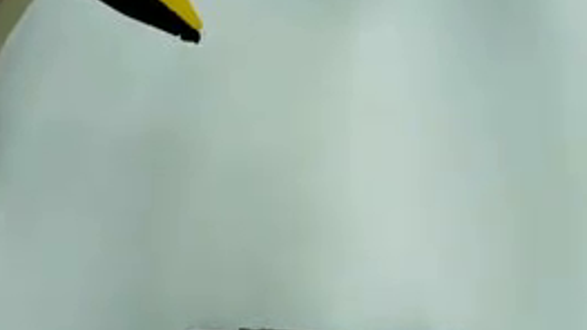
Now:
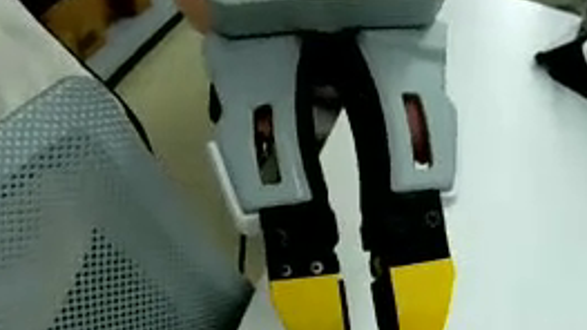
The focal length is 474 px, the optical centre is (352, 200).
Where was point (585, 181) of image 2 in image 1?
[289, 29]
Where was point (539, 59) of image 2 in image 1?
out of view
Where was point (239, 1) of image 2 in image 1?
moved
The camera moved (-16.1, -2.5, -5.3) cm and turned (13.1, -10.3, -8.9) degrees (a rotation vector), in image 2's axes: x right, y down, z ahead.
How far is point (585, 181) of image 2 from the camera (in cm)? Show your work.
Same point in image 1: (289, 29)
Lens distortion: too large to triangulate
Estimated depth ≈ 34.5 cm
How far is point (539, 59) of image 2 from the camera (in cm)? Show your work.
Same point in image 1: out of view, so can't triangulate
Estimated depth ≈ 43.8 cm
